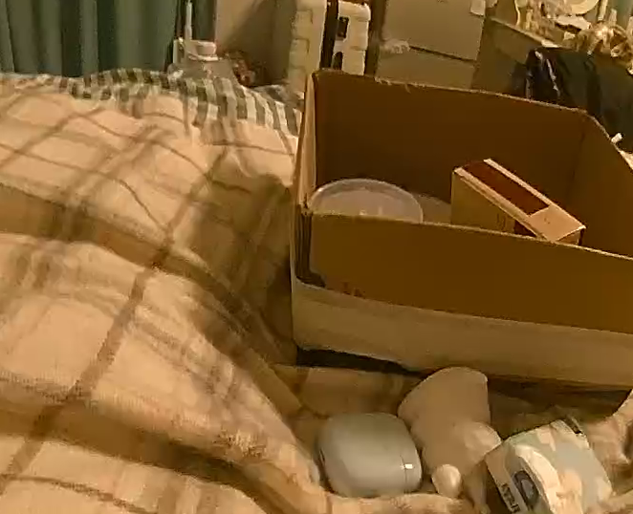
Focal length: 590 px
[INFO] the spot at 188,504 vs the spot at 124,200 closest: The spot at 188,504
[INFO] the spot at 243,70 camera range: 206.9 cm
[INFO] which nearer the spot at 244,246 or the spot at 571,450: The spot at 571,450
[INFO] the spot at 497,438 z-depth: 27.1 cm
